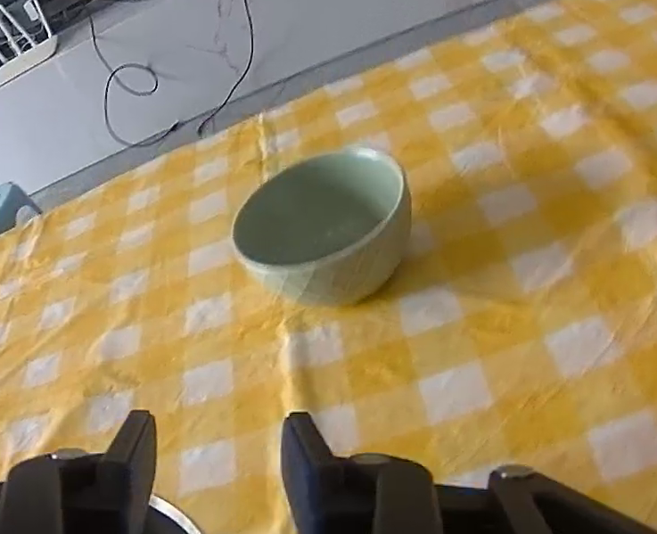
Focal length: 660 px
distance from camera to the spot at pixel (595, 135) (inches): 15.1
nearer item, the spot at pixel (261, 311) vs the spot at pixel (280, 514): spot at pixel (280, 514)
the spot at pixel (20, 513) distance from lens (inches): 2.8
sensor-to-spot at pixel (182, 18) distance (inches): 55.3
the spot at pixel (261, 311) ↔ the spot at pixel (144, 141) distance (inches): 50.6
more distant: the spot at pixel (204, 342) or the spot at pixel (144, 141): spot at pixel (144, 141)
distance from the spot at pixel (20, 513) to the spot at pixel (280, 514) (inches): 8.6
